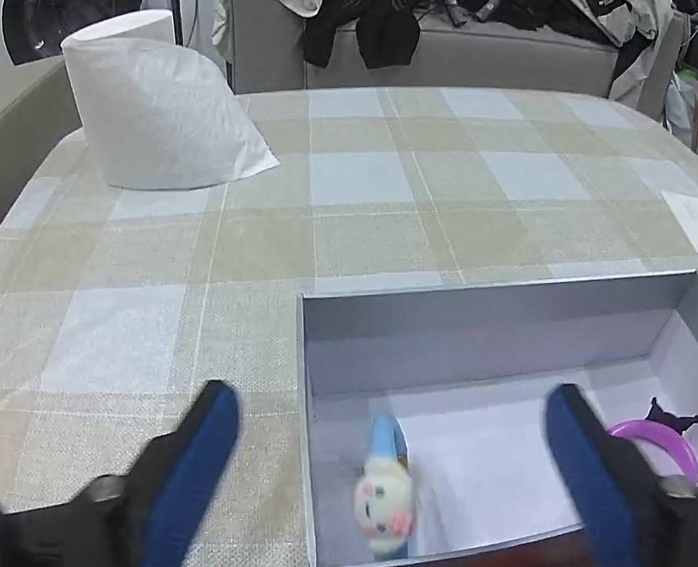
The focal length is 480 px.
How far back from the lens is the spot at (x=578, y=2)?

1121mm

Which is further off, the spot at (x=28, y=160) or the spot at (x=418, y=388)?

the spot at (x=28, y=160)

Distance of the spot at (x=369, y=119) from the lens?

428mm

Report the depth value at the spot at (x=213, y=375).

218mm

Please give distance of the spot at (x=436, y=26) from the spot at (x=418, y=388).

1126mm

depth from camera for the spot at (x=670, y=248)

293mm

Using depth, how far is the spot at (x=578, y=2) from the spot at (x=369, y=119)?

1165mm

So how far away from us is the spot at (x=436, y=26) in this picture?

1076mm

